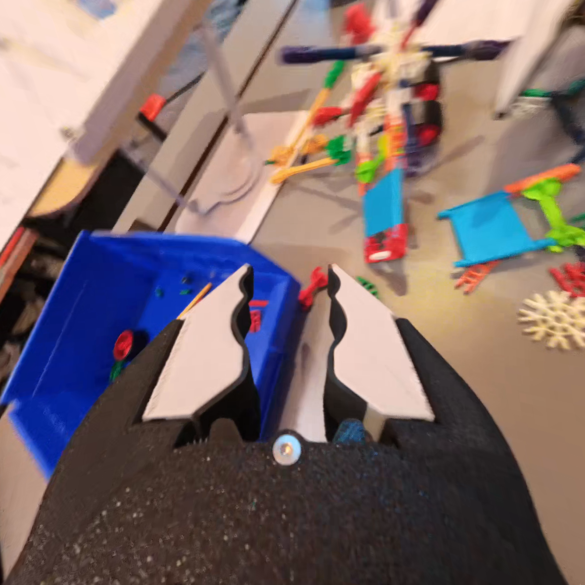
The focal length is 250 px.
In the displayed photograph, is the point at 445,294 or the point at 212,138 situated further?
the point at 212,138

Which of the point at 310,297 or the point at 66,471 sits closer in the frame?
the point at 66,471

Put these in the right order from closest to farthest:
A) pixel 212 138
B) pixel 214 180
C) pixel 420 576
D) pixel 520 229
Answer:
1. pixel 420 576
2. pixel 520 229
3. pixel 214 180
4. pixel 212 138

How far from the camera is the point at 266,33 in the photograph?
1.488 ft

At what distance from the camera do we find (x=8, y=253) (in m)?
1.20

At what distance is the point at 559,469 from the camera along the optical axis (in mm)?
143

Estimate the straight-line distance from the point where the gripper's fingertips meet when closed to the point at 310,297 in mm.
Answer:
94

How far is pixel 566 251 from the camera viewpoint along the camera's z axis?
6.70 inches

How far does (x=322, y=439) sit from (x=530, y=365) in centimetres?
15.8

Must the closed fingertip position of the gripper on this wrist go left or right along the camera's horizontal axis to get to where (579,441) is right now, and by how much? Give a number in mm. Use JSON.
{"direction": "right", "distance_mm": 166}

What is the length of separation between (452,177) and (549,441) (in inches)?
8.18

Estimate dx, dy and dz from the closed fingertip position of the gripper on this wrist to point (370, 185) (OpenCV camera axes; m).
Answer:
(0.082, -0.098, 0.107)

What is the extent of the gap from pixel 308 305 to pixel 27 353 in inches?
13.14

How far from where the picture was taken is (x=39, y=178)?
7.69 inches

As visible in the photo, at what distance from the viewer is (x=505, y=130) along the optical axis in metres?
0.21

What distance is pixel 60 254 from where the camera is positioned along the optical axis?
4.997 feet

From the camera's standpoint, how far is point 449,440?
0.06m

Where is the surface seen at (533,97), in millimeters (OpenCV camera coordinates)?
(201, -163, 205)

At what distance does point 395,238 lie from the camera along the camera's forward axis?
0.571ft

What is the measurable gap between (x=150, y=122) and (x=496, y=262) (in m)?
2.12

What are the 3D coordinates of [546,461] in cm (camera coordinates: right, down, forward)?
(15.1, 10.1, 14.6)

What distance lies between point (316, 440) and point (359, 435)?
177mm

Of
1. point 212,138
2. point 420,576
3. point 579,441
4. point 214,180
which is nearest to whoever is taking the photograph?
point 420,576

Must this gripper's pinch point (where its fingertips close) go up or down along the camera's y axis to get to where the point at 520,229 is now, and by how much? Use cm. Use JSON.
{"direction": "up", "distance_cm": 2.9}

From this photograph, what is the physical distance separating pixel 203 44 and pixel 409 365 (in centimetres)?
35.9

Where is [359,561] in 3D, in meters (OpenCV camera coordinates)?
(0.010, 0.042, 0.038)

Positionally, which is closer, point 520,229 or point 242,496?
point 242,496
